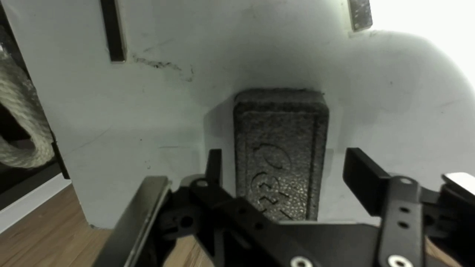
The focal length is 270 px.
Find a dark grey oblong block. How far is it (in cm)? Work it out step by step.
Location: (280, 129)
Opposite edges: (235, 154), (324, 154)
Size in the image = 324 - 235 = 89 px
Real size ≈ 5.0 cm
Distance from the camera = focal length * real size / size in the image = 270 * 5.0 / 89 = 15.2 cm
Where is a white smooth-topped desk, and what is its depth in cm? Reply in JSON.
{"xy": [389, 104], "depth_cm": 16.0}
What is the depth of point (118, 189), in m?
0.218
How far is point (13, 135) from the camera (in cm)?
28.2
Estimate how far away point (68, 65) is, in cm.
18.8
